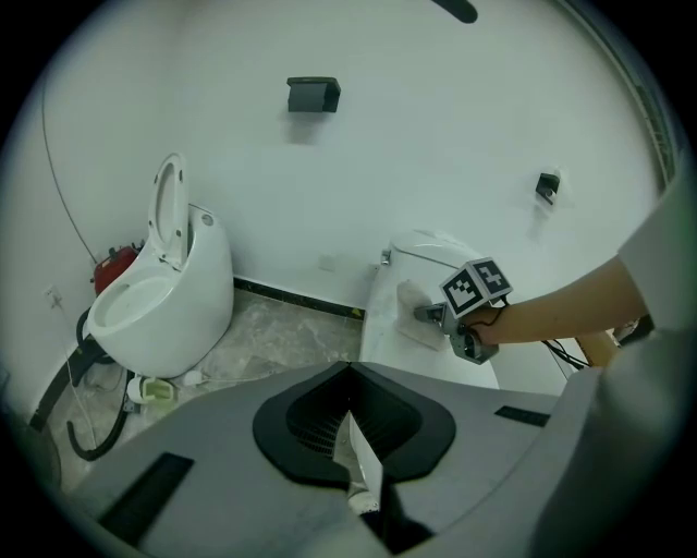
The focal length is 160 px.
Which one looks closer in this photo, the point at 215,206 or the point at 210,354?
the point at 210,354

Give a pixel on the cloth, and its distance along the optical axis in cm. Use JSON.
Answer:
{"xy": [408, 308], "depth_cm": 36.6}

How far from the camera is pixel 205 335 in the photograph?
1.880 feet

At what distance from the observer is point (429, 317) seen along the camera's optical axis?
298 mm

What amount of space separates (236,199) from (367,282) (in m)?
0.839

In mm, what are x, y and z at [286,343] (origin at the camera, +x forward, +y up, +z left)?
(802, -353, 327)

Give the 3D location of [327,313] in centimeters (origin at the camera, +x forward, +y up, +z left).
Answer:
(103.9, -23.5, 13.9)

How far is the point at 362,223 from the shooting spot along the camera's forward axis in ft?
2.383

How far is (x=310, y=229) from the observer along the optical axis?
771 millimetres

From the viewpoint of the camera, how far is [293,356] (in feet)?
2.461

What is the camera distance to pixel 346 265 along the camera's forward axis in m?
0.848

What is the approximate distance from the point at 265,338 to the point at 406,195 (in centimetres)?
98.0

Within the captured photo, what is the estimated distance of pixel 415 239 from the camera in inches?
18.00

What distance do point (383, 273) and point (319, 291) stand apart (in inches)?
21.05

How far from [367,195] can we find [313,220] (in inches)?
10.88

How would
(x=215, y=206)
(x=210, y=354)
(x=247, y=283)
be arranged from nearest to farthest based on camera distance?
(x=210, y=354)
(x=215, y=206)
(x=247, y=283)

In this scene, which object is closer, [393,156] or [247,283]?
[393,156]

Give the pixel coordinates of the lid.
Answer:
(168, 209)

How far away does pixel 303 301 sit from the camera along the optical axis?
1.006 metres
